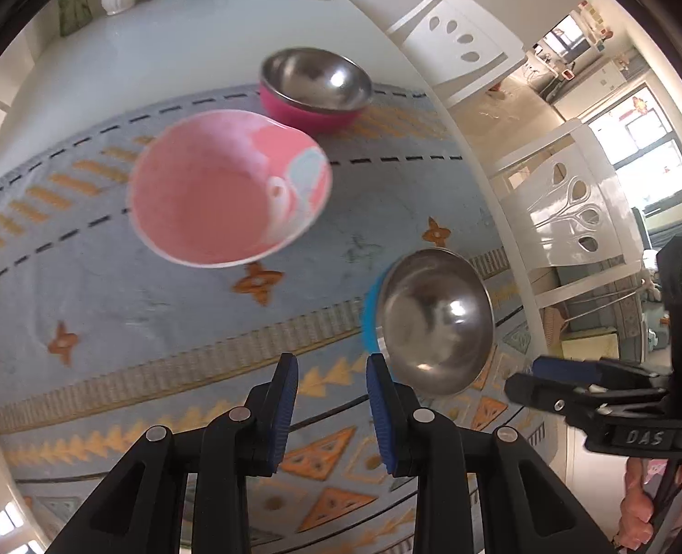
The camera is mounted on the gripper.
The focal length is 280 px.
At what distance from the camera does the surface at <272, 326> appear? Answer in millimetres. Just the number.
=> 221
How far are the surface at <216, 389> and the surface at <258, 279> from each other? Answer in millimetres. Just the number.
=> 97
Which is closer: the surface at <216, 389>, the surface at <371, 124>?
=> surface at <216, 389>
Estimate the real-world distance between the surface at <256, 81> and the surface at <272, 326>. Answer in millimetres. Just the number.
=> 293
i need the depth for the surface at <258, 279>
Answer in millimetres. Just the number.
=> 226
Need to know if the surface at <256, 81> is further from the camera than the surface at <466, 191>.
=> No
